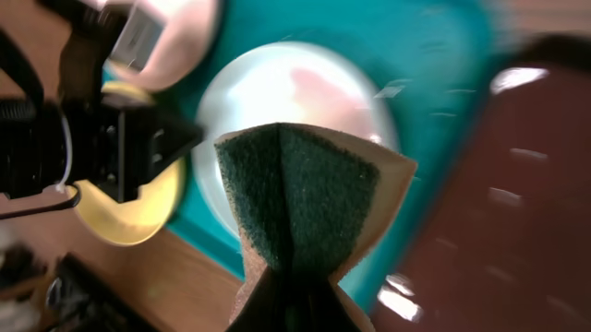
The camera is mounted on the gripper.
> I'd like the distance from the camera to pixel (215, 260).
328 mm
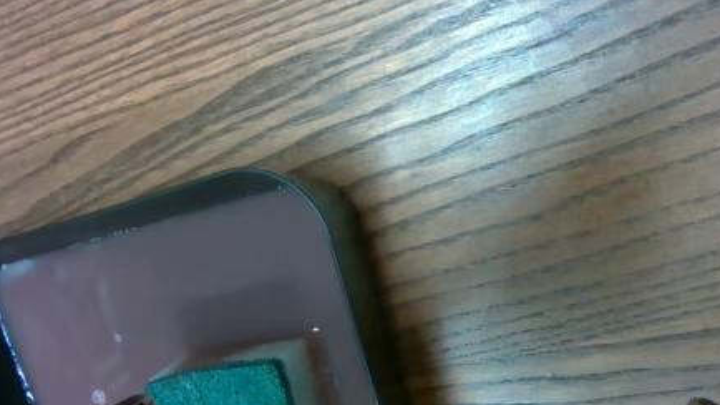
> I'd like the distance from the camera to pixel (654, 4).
151 mm
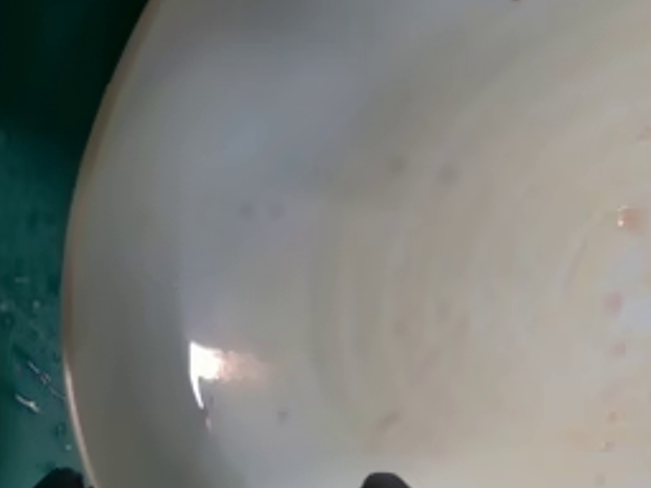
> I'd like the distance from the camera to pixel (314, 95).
116 mm
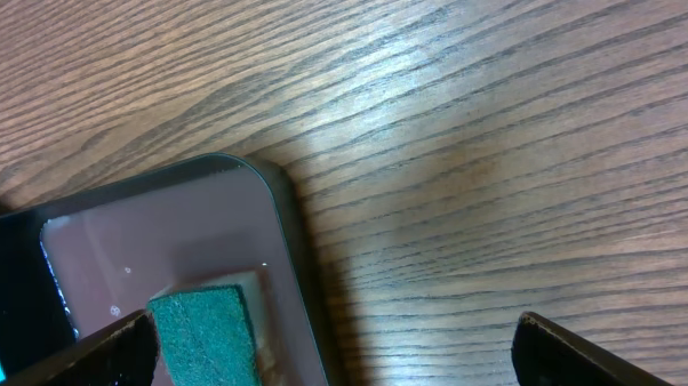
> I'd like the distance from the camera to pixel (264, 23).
176 mm
